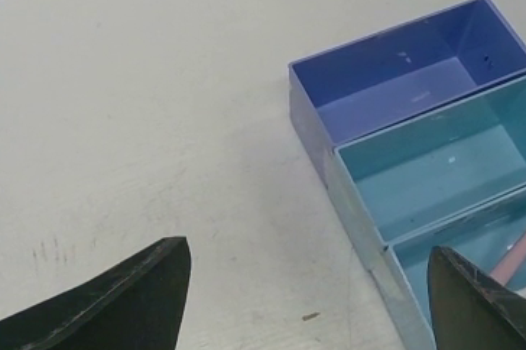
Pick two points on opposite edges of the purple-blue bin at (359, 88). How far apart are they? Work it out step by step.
Real size ~ 17.9 cm
Edge pixels: (295, 129), (503, 19)
Apparent size = sqrt((503 - 295)**2 + (129 - 19)**2) = 235 px
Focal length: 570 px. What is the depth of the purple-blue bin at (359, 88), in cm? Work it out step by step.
Distance = focal length * real size / apparent size = 570 * 17.9 / 235 = 43.4 cm
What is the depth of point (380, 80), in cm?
47.5
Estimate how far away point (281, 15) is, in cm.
50.6
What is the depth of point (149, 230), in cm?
41.9
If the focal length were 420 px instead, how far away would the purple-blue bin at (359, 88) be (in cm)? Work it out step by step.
Distance = focal length * real size / apparent size = 420 * 17.9 / 235 = 32.0 cm
